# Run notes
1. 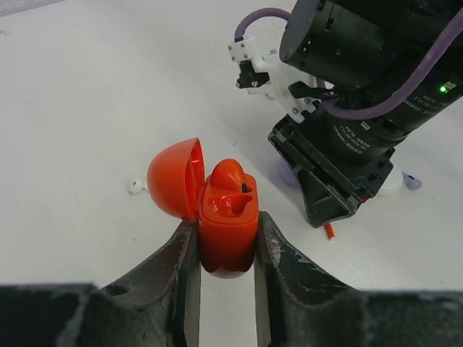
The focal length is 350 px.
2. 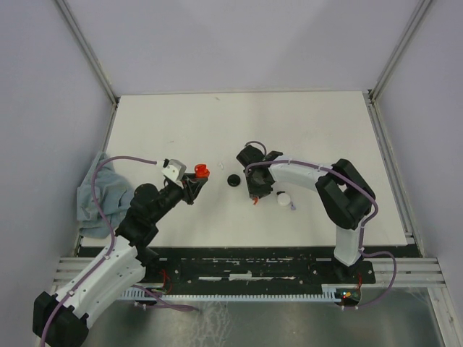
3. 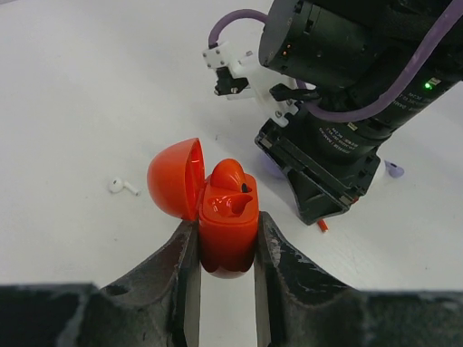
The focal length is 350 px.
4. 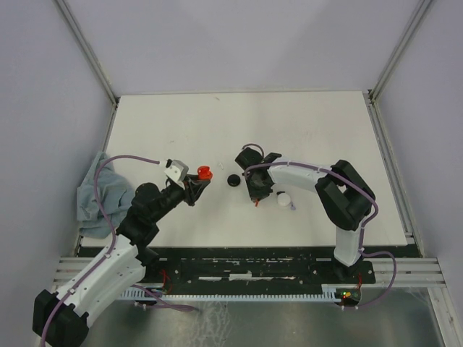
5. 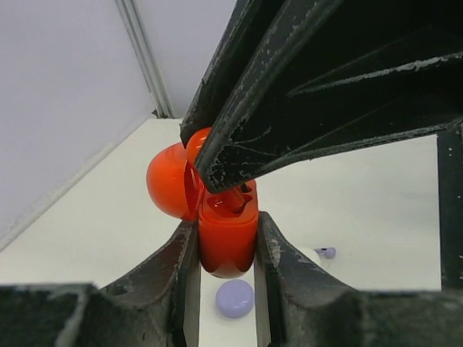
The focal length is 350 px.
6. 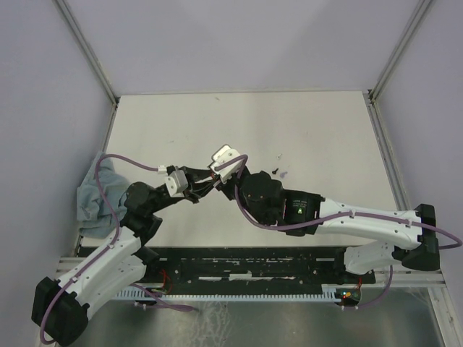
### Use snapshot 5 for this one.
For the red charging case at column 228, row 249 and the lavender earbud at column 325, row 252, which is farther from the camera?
The lavender earbud.

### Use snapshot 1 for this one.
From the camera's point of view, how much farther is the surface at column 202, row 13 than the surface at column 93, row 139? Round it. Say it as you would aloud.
Eighteen centimetres.

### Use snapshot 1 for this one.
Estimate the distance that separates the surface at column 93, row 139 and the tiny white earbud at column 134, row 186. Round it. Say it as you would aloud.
Eight centimetres.

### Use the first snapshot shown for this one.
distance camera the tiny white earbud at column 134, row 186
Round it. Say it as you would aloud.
Thirty-eight centimetres.

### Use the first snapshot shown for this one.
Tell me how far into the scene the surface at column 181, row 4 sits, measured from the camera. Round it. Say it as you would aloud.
Sixty centimetres.

